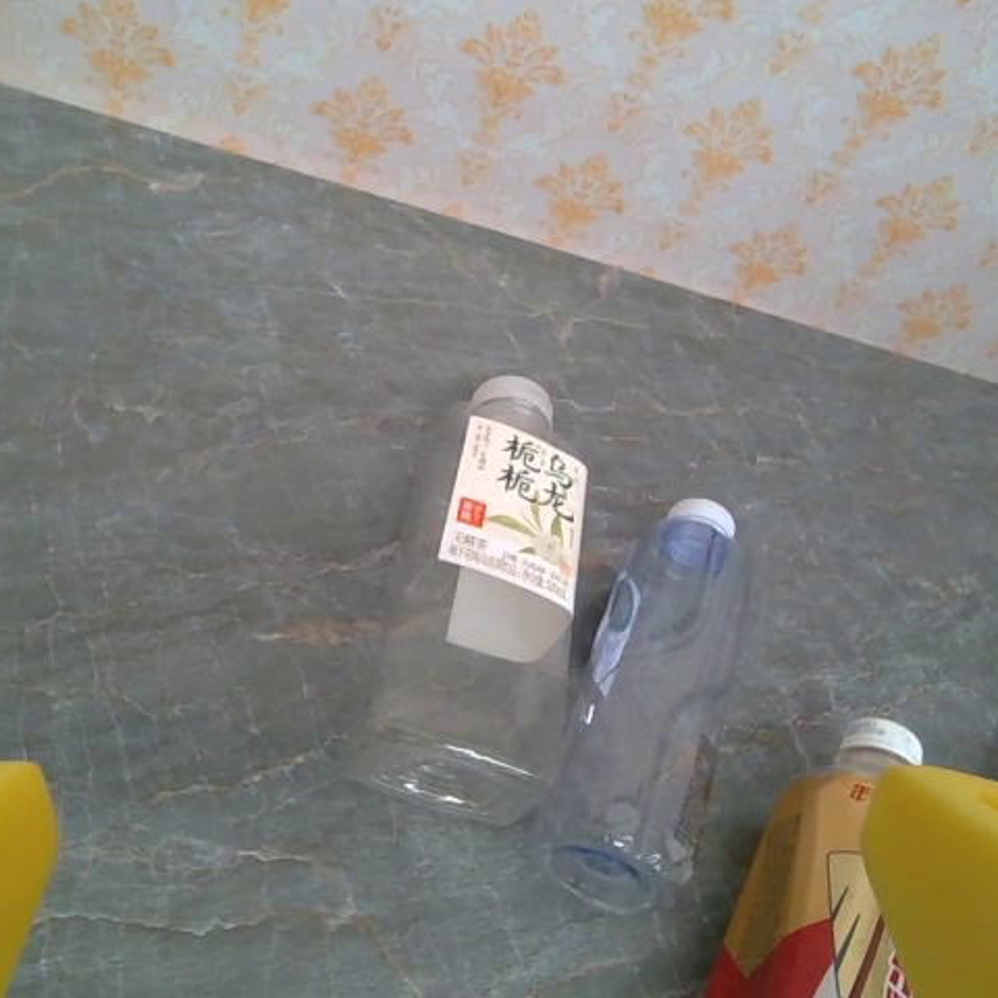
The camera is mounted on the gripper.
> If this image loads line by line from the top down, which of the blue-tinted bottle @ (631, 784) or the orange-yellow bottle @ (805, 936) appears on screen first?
The blue-tinted bottle
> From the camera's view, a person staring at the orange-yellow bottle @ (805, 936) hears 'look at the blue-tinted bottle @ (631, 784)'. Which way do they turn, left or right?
Left
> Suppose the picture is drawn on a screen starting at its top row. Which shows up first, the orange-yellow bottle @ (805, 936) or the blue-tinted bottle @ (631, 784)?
The blue-tinted bottle
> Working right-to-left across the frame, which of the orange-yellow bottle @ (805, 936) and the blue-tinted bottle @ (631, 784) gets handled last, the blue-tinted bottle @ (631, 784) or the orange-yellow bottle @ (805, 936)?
The blue-tinted bottle
